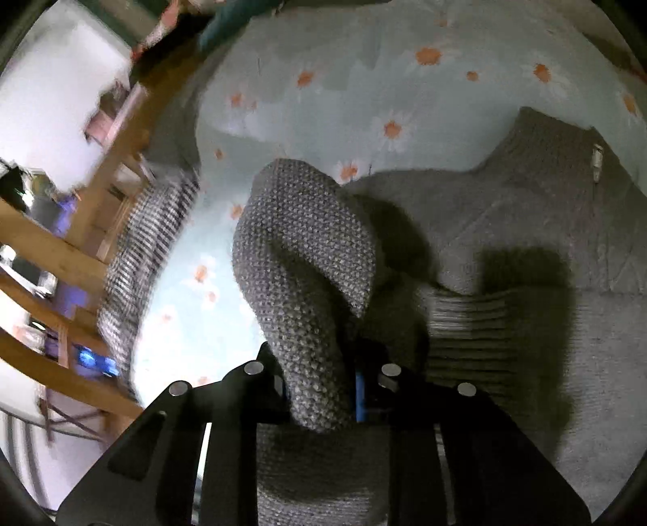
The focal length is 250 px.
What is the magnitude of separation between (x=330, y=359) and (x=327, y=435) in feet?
0.088

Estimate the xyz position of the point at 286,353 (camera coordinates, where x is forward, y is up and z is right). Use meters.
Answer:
(0.078, -0.029, -0.010)

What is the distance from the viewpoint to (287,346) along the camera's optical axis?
3.11 inches

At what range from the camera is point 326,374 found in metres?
0.074

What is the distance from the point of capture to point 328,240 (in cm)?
10.1

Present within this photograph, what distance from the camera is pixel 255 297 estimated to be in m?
0.091

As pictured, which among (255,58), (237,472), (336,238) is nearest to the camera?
(237,472)

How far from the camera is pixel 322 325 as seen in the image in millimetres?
84

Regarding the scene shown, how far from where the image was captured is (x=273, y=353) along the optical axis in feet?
0.269

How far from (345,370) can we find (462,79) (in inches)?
12.52

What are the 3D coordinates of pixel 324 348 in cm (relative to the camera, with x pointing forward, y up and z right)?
(7.9, -2.7, 0.3)

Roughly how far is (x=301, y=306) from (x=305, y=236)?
0.100 feet

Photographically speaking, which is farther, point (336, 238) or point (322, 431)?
point (336, 238)

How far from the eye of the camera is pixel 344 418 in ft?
0.228

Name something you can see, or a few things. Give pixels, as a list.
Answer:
- teal pillow [230,15]
- sweater [307,263]
- checked blanket [134,263]
- sheet [364,81]

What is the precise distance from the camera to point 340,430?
0.069m

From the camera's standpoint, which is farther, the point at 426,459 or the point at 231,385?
the point at 231,385

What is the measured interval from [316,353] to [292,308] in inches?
0.68
